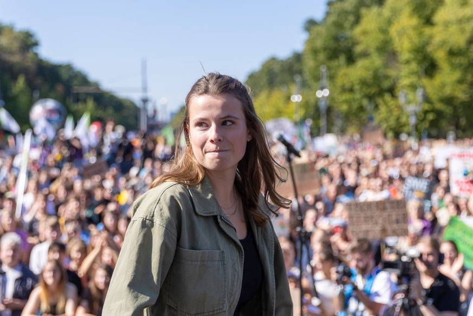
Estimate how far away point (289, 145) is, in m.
4.805
